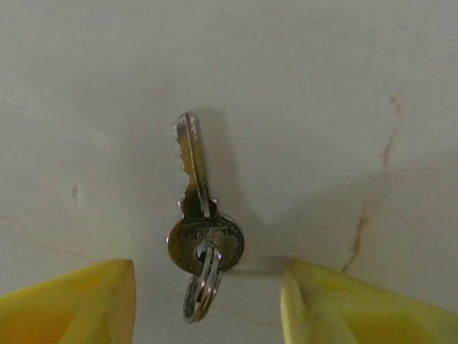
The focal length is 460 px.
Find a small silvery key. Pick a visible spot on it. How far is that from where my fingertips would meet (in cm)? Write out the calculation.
Where the fingertips would meet: pixel (209, 283), depth ≈ 9.4 cm
Small silvery key: pixel (206, 240), depth ≈ 9.2 cm
Ahead = object depth - fingertip depth = 9.2 - 9.4 = -0.2 cm
Right of the fingertips ≈ -0.1 cm
Down from the fingertips ≈ -0.9 cm
Straight-line distance = √(ahead² + right² + down²) = √((-0.2)² + (-0.1)² + (-0.9)²) = 0.9 cm
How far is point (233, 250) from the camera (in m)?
0.09
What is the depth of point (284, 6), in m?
0.08
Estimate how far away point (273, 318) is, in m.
0.10
